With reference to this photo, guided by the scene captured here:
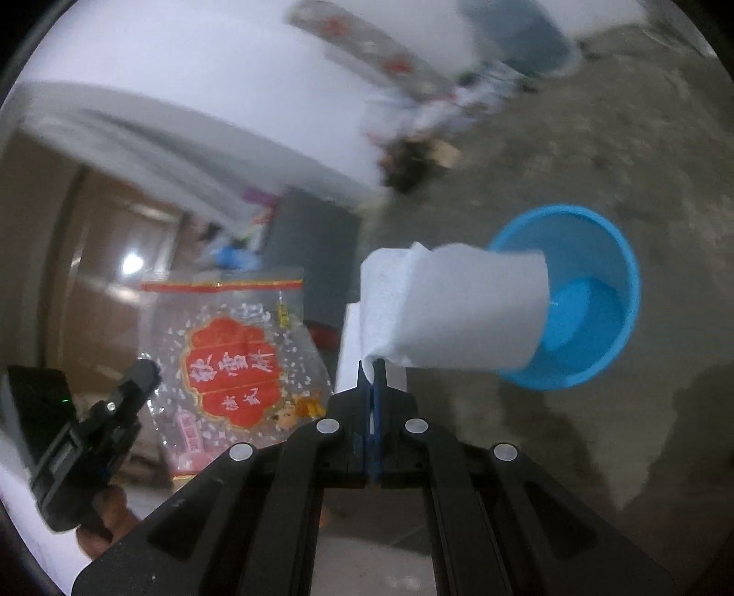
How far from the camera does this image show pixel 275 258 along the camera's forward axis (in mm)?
1044

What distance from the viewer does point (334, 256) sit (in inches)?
47.35

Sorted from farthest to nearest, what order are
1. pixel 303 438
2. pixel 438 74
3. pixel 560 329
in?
pixel 438 74, pixel 560 329, pixel 303 438

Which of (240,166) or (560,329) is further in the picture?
(240,166)

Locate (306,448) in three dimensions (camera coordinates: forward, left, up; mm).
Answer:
(69, 19, -41)

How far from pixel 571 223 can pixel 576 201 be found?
23.8cm

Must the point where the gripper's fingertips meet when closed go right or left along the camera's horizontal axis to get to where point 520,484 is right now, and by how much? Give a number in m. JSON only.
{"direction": "right", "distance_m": 0.036}

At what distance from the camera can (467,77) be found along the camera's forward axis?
2.447 ft

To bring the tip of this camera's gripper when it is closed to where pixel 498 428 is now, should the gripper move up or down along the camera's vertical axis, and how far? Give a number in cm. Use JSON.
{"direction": "down", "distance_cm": 22.4}

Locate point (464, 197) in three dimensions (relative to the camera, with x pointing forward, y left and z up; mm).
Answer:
(771, -263, 304)

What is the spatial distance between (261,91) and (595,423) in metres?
1.502

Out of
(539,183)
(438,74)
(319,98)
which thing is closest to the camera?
(539,183)

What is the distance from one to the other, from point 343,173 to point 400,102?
1.364ft

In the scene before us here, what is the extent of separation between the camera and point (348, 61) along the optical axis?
3.183ft

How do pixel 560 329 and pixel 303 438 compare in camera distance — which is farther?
pixel 560 329

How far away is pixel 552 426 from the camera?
0.399 metres

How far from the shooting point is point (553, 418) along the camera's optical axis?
15.80 inches

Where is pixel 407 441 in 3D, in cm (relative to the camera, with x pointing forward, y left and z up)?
(7.6, -0.9, -4.2)

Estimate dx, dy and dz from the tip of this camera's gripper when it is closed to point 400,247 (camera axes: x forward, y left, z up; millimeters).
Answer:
(865, -89, 224)

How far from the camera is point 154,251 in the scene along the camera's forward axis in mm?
1928

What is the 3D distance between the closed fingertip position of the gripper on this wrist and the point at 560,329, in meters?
0.405

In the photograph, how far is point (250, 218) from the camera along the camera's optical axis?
128.1 cm

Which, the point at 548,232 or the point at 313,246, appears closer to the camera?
the point at 548,232

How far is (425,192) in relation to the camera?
956 millimetres

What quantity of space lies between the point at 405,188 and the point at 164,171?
117.0cm

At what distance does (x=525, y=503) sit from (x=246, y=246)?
1.272 metres

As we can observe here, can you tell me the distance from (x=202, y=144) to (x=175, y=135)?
16.8cm
